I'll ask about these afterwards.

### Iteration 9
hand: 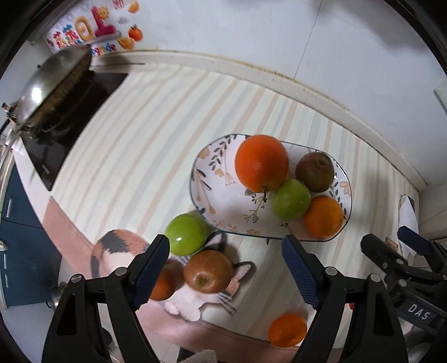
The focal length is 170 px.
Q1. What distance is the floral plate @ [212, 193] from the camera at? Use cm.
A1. 26.1 cm

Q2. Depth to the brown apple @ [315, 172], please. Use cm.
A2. 22.0 cm

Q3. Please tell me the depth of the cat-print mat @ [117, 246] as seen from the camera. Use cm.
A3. 24.3 cm

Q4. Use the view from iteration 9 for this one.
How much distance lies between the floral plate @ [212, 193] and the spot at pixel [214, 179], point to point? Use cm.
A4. 2.3 cm


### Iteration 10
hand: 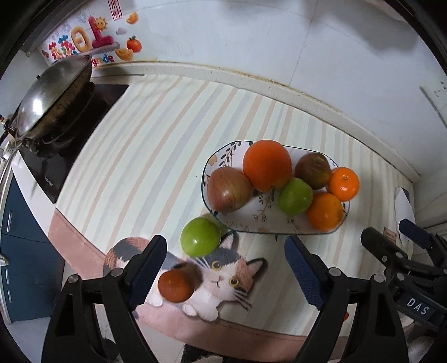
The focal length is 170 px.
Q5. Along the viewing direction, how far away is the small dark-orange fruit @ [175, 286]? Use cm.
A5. 19.8 cm

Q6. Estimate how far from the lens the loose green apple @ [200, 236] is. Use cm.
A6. 22.2 cm

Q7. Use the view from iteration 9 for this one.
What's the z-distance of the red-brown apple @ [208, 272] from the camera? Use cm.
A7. 18.3 cm

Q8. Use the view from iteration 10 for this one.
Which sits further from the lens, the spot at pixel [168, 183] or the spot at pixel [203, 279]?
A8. The spot at pixel [168, 183]

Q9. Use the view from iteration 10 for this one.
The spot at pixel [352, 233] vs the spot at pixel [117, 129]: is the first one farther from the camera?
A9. No

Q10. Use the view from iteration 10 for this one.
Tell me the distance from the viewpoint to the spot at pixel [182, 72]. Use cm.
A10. 37.5 cm

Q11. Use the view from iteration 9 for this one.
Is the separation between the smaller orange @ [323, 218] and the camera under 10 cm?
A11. No

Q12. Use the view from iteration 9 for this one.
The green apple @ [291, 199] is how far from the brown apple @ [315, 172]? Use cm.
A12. 5.7 cm

